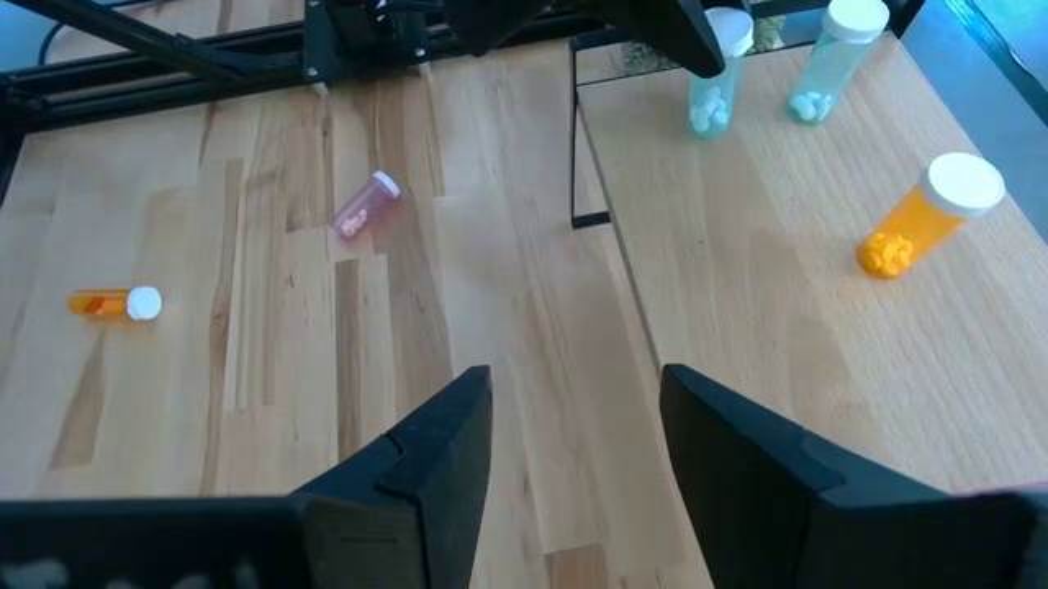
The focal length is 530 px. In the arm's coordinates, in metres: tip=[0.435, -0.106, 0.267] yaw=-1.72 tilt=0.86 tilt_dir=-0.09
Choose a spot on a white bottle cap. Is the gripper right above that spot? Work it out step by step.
White bottle cap: pixel (143, 295)
Spot straight below the gripper: (579, 522)
Error right in the image ≈ -0.342 m
Error up in the image ≈ 0.163 m
Image right, in the arm's axes = (cos(yaw), sin(yaw)) = (cos(-1.72), sin(-1.72)) = (-0.149, -0.989)
Image up, in the arm's axes = (-sin(yaw), cos(yaw)) = (0.989, -0.149)
Move = error right × image right + error up × image up = -0.342 × (-0.149, -0.989) + 0.163 × (0.989, -0.149) = (0.212, 0.314) m
Goal = tip + move = (0.435, -0.106) + (0.212, 0.314) = (0.647, 0.208) m
Distance to move = √(0.212² + 0.314²) = 0.379 m
Lined up (within 0.02 m)? 0.379 ≥ 0.02, so no
